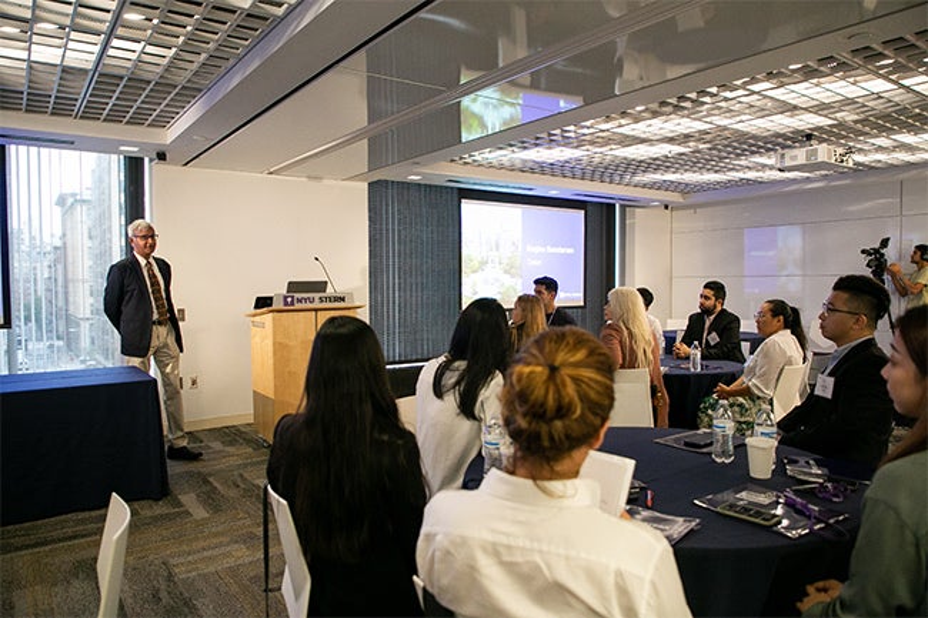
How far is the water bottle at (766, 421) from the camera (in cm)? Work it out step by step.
Edge pixels: (765, 403), (765, 438)
Actual size ≈ 12.5 cm
Size in pixels = 438 − 403 = 35 px
Focal length ≈ 630 px
Depth = focal length × actual size ÷ size in pixels = 630 × 12.5 ÷ 35 = 225.0 cm
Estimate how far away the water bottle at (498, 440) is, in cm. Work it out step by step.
Edge pixels: (493, 415), (498, 469)
Actual size ≈ 19.7 cm
Size in pixels = √((498 − 493)² + (469 − 415)²) = 54 px
Depth = focal length × actual size ÷ size in pixels = 630 × 19.7 ÷ 54 = 229.8 cm
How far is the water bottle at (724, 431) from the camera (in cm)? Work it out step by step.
Edge pixels: (723, 399), (722, 463)
Actual size ≈ 23.9 cm
Size in pixels = √((723 − 722)² + (463 − 399)²) = 64 px
Depth = focal length × actual size ÷ size in pixels = 630 × 23.9 ÷ 64 = 235.3 cm
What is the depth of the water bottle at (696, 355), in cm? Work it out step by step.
Edge pixels: (695, 341), (695, 371)
Actual size ≈ 23.4 cm
Size in pixels = 371 − 341 = 30 px
Depth = focal length × actual size ÷ size in pixels = 630 × 23.4 ÷ 30 = 491.4 cm
